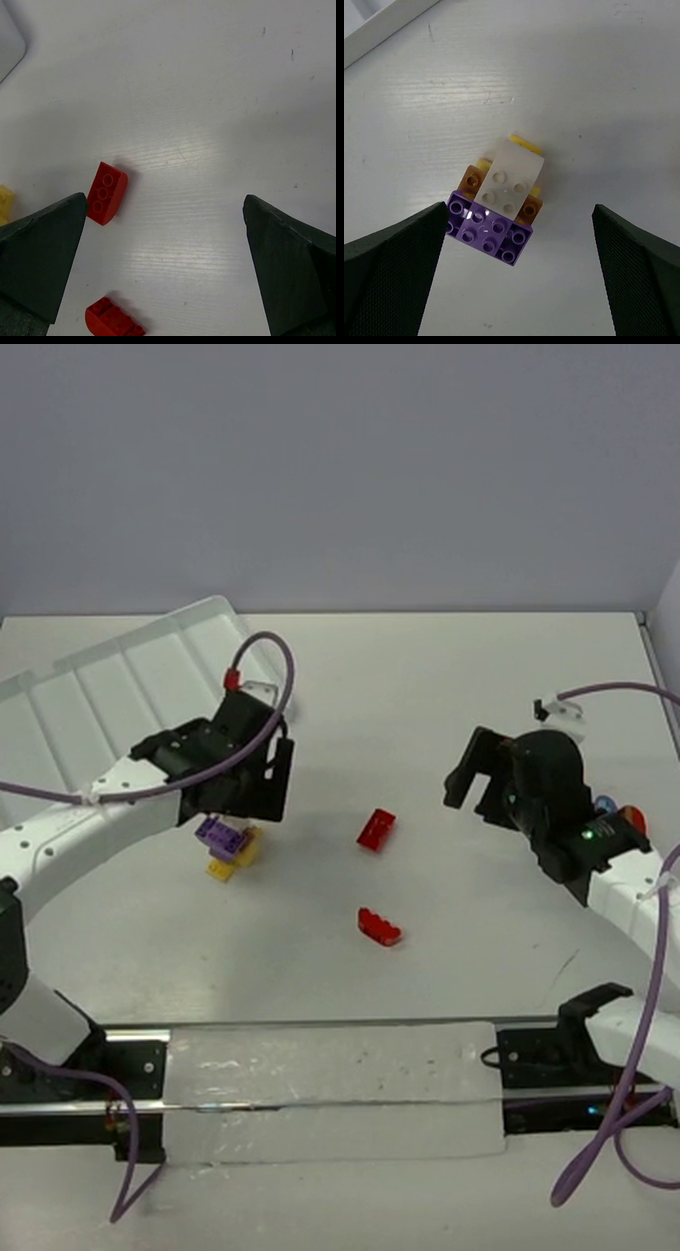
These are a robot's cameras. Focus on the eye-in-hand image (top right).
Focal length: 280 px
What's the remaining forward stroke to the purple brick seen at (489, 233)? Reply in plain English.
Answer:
Something like 13 millimetres.
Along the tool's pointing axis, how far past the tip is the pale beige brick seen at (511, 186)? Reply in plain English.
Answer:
36 millimetres from the fingertips.
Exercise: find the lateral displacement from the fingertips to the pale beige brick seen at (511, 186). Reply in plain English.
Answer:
I'd say 7 millimetres to the left.
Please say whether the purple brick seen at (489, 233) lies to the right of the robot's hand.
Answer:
No
